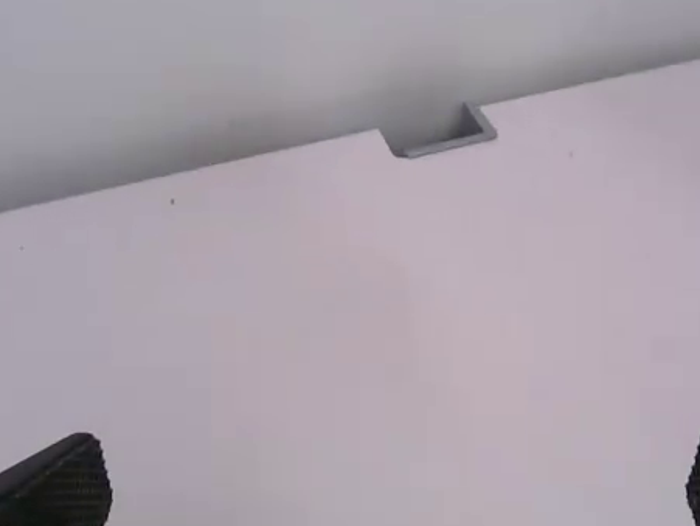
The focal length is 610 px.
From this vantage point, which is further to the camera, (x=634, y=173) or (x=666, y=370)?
(x=634, y=173)

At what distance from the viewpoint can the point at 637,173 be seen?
0.339 m

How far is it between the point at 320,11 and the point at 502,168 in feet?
0.435

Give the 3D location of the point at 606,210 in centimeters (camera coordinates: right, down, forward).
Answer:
(14.0, -2.9, 32.1)

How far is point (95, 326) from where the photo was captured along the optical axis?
0.284 metres

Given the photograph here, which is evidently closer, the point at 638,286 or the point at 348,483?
the point at 348,483

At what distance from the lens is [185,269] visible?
30.3 cm

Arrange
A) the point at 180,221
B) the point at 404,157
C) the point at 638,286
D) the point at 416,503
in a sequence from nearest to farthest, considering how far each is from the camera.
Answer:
the point at 416,503
the point at 638,286
the point at 180,221
the point at 404,157

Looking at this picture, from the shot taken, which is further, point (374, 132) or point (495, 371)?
point (374, 132)

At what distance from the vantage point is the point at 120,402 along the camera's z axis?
0.260 meters

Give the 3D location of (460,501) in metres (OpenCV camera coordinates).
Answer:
(0.042, 0.091, 0.230)

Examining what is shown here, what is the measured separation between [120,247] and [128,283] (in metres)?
0.024

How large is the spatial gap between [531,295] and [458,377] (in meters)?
0.059

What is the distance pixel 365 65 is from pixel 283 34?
5.4 centimetres

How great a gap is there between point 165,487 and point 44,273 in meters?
0.130

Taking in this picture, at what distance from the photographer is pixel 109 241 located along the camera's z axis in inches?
12.44

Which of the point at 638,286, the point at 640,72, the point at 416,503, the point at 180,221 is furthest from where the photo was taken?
the point at 640,72

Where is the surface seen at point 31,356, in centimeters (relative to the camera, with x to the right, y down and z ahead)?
(-13.8, 4.0, 27.4)

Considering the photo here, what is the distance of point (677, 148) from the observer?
351 millimetres

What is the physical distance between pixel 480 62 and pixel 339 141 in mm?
106

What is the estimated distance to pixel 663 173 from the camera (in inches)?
13.32

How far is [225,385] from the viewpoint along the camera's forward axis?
26.3 cm

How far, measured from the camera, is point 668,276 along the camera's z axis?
0.292 m
